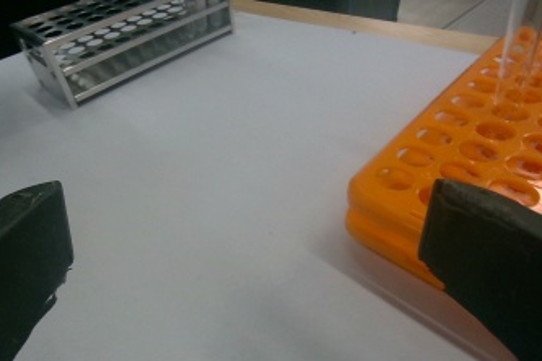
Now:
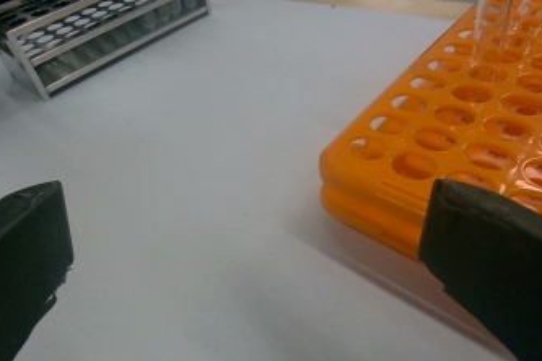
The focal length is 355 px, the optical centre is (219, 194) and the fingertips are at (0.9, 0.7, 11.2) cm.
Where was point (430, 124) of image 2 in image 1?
[454, 158]
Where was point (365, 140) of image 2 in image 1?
[390, 170]
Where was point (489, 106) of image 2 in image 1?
[512, 144]
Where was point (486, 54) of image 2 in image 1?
[509, 93]
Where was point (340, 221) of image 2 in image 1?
[364, 246]
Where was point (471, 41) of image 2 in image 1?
[494, 79]
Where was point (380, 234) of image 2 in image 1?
[403, 261]
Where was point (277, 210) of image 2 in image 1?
[301, 231]
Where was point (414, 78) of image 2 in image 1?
[438, 112]
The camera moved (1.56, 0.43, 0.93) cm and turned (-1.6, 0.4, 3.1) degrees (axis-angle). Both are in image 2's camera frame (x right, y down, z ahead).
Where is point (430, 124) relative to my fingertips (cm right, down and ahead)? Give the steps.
Match in image 1: (454, 158)
Lens distortion: small
Corrected for the turn = (454, 158) rotated by (1.6, -0.4, -3.1) degrees = (449, 136)
Parallax in x = 449 - 430 = 19 px
Pixels from centre = 449 - 219 = 230 px
Depth = (focal length * move right - pixels from centre * move ahead) / parallax = (355 * 1.56 - 230 * 0.93) / 19 = (553.8 - 213.9) / 19 = 339.9 / 19 = 17.9 cm
Right of the camera: about 10.8 cm
Down from the camera: about -3.6 cm
From the fingertips = (right, down, depth) - fingertips = (10.8, -3.6, 17.9) - (0.9, 0.7, 11.2) = (9.9, -4.3, 6.7) cm
Would closing now pinch that exact spot? no
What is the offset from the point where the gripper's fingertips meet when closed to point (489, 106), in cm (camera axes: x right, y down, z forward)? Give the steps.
Match in image 1: (512, 144)
Lens distortion: small
Corrected for the turn = (512, 144) rotated by (1.6, -0.4, -3.1) degrees = (506, 118)
Parallax in x = 506 - 489 = 17 px
Pixels from centre = 506 - 219 = 287 px
Depth = (focal length * move right - pixels from centre * move ahead) / parallax = (355 * 1.56 - 287 * 0.93) / 17 = (553.8 - 266.91) / 17 = 286.89 / 17 = 16.9 cm
Right of the camera: about 13.0 cm
Down from the camera: about -4.3 cm
From the fingertips = (right, down, depth) - fingertips = (13.0, -4.3, 16.9) - (0.9, 0.7, 11.2) = (12.1, -5.0, 5.7) cm
Would closing now pinch that exact spot? no
